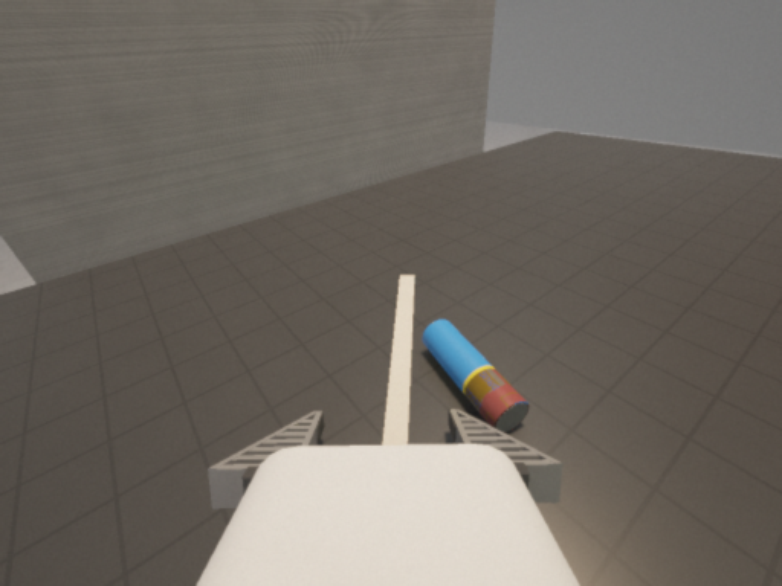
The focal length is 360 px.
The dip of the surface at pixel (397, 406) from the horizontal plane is 0°.
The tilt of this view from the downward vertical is 56°.
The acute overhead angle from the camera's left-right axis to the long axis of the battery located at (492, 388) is 65°.
